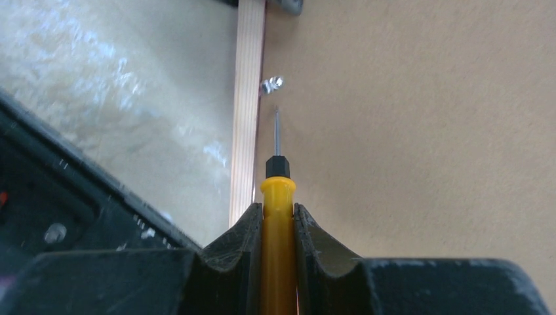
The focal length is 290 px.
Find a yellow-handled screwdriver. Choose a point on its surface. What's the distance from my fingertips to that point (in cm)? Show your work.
Where the fingertips would meet: at (279, 212), depth: about 14.8 cm
Yellow-handled screwdriver: at (278, 272), depth: about 10.5 cm
Ahead = object depth - fingertip depth = 10.5 - 14.8 = -4.3 cm
Right of the fingertips: about 0.0 cm
Down from the fingertips: about 1.5 cm
Distance = sqrt(ahead^2 + right^2 + down^2) = sqrt((-4.3)^2 + 0.0^2 + 1.5^2) = 4.6 cm
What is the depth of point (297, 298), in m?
0.100
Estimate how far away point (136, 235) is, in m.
0.233
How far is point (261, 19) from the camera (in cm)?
17.9
